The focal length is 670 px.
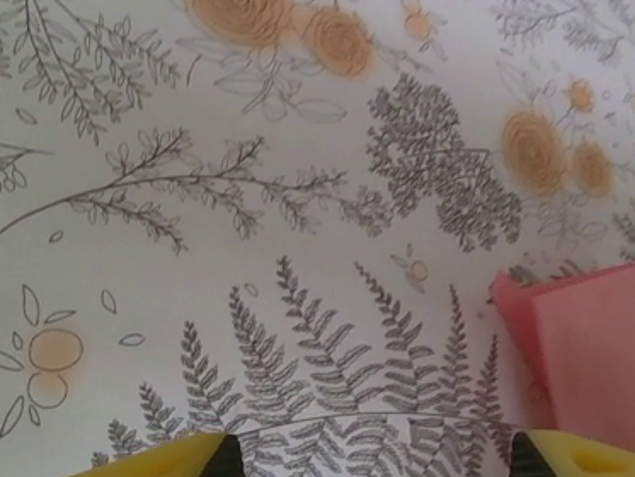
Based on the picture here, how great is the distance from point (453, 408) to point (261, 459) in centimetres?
7.8

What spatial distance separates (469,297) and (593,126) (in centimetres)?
12.9

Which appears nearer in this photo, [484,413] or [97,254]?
[97,254]

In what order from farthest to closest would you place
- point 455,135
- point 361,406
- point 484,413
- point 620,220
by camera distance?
1. point 620,220
2. point 455,135
3. point 484,413
4. point 361,406

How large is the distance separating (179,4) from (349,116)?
0.229 feet

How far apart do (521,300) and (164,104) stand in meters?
0.152

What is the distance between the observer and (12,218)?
0.178 metres

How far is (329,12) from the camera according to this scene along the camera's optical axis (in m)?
0.247

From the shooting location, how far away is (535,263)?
0.912 feet

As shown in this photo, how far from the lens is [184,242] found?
0.659 ft

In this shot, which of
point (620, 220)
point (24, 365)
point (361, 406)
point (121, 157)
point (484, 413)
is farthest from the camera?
point (620, 220)

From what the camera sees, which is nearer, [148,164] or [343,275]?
[148,164]

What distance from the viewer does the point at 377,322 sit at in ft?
0.757

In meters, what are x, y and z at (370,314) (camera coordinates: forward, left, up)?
(0.230, -0.018, -0.026)

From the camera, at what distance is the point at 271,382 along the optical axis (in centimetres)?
20.6

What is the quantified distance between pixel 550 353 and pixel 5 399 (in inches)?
7.06

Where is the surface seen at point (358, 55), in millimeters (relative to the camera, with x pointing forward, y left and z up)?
(250, -16, 70)

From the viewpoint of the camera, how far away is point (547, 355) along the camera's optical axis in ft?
0.795

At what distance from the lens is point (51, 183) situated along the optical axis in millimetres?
185

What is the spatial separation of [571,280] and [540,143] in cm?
6.6

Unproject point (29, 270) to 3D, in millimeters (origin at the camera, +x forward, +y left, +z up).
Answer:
(178, 75, -8)

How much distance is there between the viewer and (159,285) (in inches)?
7.65

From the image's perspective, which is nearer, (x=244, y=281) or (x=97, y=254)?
(x=97, y=254)
